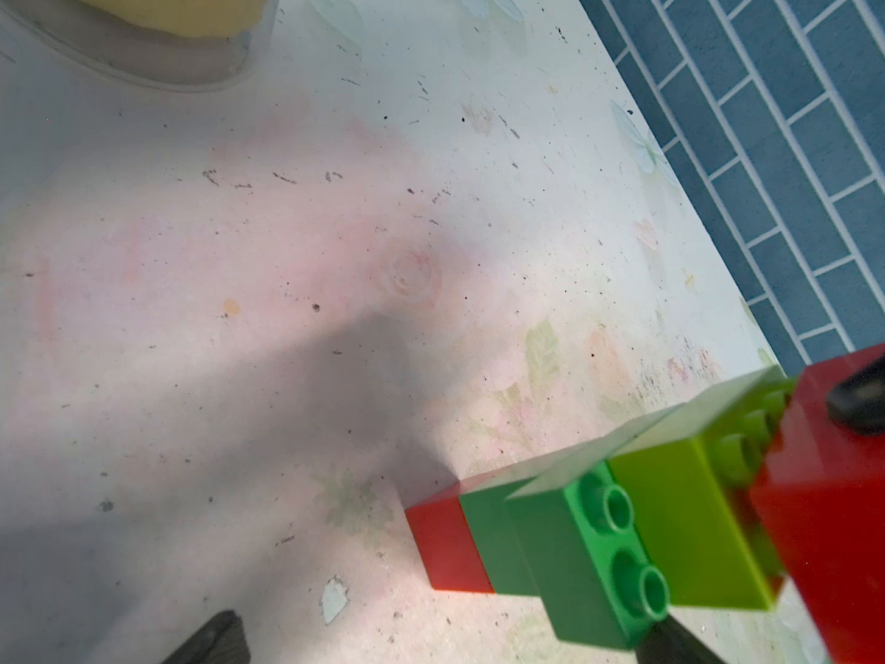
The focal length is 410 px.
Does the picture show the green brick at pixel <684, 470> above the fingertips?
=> yes
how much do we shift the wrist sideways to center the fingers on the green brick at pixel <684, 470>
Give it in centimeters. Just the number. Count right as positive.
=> 4.8
